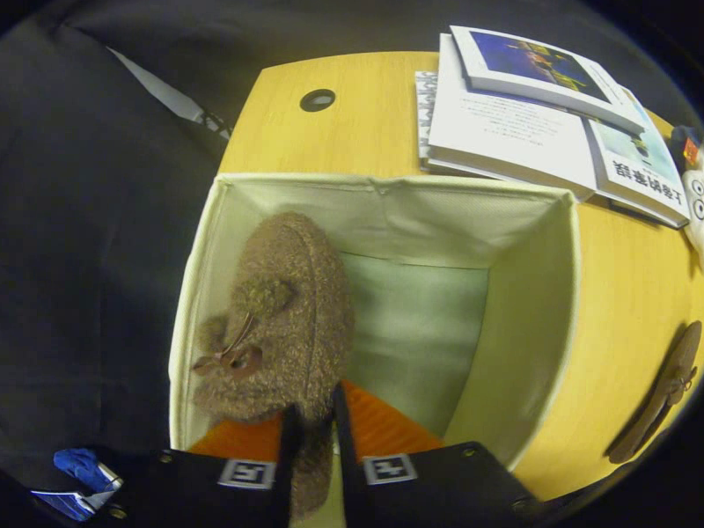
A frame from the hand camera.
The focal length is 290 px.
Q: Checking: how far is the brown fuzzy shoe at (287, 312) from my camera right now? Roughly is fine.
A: Depth: 13 centimeters.
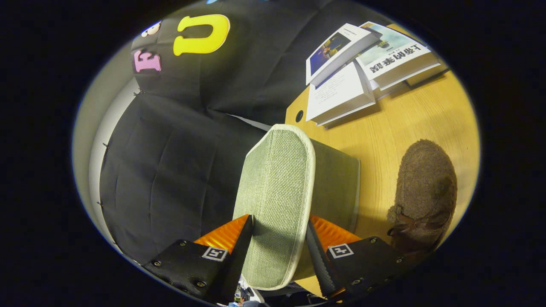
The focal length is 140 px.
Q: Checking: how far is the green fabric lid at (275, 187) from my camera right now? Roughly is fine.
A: Depth: 14 centimeters.
